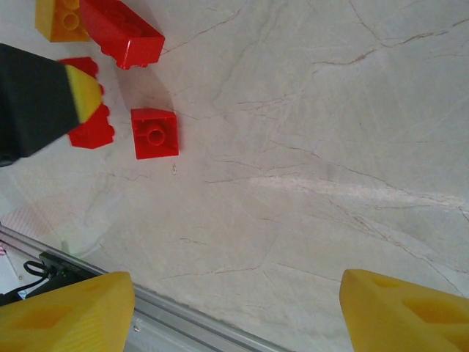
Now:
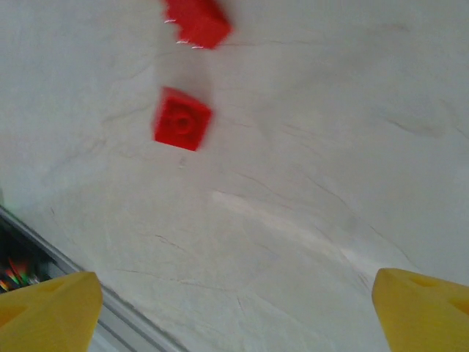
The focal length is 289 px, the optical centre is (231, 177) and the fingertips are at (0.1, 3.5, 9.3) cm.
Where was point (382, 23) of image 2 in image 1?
out of view
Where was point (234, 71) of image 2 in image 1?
[180, 73]
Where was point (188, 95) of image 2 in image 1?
[151, 109]
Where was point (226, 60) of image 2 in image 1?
[170, 66]
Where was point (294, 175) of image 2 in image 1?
[263, 145]
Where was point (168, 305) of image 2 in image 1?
[214, 296]
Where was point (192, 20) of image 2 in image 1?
[121, 48]
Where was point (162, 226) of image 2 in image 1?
[181, 229]
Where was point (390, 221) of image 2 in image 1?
[361, 156]
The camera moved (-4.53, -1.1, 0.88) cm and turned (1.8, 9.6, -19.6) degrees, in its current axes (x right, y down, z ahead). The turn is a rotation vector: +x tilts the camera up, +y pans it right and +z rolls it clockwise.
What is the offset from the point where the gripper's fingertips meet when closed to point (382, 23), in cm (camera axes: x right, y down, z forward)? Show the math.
Same point in image 1: out of view, so can't triangulate
Depth ≈ 14.4 cm
Right of the camera ≈ 7.7 cm
Down from the camera ≈ -7.8 cm
Offset = (right, down, depth) − fingertips = (7.7, -7.8, 14.4) − (0.1, 3.5, 9.3) = (7.6, -11.3, 5.1) cm
Would the fingertips close on that exact spot? no
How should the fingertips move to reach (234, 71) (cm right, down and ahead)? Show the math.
Same point in image 1: (180, 73)
Lens distortion: small
Without the rotation = (180, 73) rotated by (-1.8, -9.6, 19.6) degrees = (168, 60)
Disparity in x = 168 − 234 = -66 px
Pixels from centre = 168 − 231 = -63 px
Depth = (focal length × move right − pixels from centre × move ahead) ÷ disparity = (289 × (-4.53) − (-63) × 0.88) ÷ (-66) = (-1309.17 − (-55.44)) ÷ (-66) = -1253.73 ÷ (-66) = 19.0 cm
Right of the camera = (x − centre x) × depth ÷ focal length = (234 − 231) × 19.0 ÷ 289 = 0.2 cm
Down from the camera = (y − centre y) × depth ÷ focal length = (71 − 177) × 19.0 ÷ 289 = -7.0 cm
Offset = (right, down, depth) − fingertips = (0.2, -7.0, 19.0) − (0.1, 3.5, 9.3) = (0.1, -10.5, 9.7) cm
Would the fingertips close on that exact spot? no
